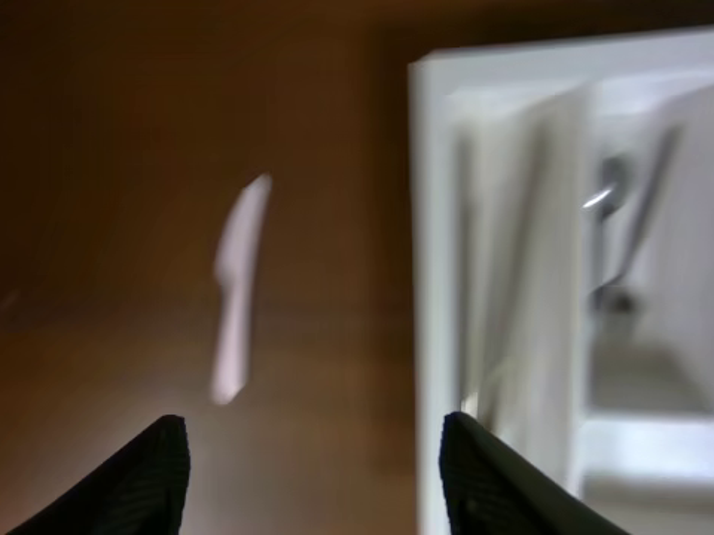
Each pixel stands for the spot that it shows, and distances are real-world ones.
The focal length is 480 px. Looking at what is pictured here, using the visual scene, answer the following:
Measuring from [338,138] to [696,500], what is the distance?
1.158 feet

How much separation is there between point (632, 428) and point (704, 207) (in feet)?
0.515

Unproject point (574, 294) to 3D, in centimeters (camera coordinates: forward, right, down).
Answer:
(29.1, 12.6, 1.6)

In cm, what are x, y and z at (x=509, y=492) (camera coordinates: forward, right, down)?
(6.6, 2.0, 3.0)

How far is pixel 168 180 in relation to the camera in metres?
0.360

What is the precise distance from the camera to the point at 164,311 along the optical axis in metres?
0.377

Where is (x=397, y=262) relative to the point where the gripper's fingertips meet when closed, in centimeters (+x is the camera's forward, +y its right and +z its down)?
(25.6, 3.7, -3.8)

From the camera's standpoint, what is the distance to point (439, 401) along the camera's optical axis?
311mm

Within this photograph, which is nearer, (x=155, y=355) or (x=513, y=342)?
(x=513, y=342)

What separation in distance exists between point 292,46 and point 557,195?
202mm

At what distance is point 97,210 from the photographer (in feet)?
1.215

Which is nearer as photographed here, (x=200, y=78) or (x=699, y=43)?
(x=699, y=43)

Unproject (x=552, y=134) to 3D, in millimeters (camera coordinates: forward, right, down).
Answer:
(295, 115, -79)

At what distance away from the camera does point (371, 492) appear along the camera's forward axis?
38.0cm

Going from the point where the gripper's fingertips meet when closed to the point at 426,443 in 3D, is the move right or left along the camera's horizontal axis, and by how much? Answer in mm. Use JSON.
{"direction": "right", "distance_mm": 53}

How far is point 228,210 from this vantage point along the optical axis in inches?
14.09

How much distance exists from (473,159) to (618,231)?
10.5cm

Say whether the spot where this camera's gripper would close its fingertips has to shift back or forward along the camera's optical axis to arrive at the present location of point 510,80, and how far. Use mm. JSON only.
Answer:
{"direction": "forward", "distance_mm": 183}

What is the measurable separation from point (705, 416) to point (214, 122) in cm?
36.9

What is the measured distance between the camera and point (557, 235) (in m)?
0.298

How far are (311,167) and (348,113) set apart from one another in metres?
0.045

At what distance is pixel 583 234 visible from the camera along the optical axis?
322 millimetres

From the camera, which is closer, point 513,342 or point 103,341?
point 513,342

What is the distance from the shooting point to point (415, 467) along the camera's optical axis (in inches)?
14.67

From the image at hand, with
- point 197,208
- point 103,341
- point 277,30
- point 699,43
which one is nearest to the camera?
point 699,43

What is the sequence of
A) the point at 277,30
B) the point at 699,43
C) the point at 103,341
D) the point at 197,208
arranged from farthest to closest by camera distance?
the point at 103,341
the point at 197,208
the point at 277,30
the point at 699,43

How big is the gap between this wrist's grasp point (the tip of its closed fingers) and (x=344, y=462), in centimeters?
30.8
